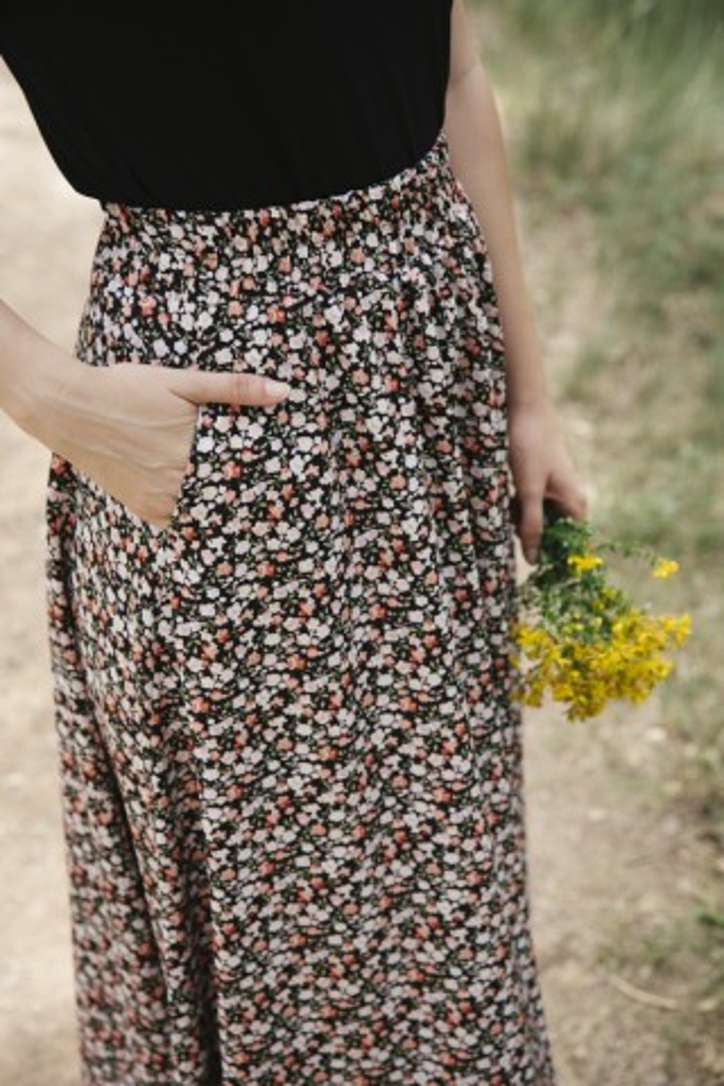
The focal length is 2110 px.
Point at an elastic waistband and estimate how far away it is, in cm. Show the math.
Position in the image: (292, 216)
Edge pixels: (107, 225), (451, 188)
Span in pixels = sqrt((451 - 107)^2 + (225 - 188)^2) = 346 px
Physical span ≈ 23.5 cm
Distance from the camera = focal length * physical span / span in pixels = 2110 * 23.5 / 346 = 143.3 cm
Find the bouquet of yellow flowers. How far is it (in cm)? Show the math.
Position in the image: (589, 625)
Edge pixels: (571, 519), (600, 711)
Span in pixels = sqrt((600 - 571)^2 + (711 - 519)^2) = 194 px
Physical span ≈ 15.2 cm
Distance from the camera = focal length * physical span / span in pixels = 2110 * 15.2 / 194 = 165.3 cm
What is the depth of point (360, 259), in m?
1.45
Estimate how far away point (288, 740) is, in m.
1.55
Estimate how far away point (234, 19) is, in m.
1.36
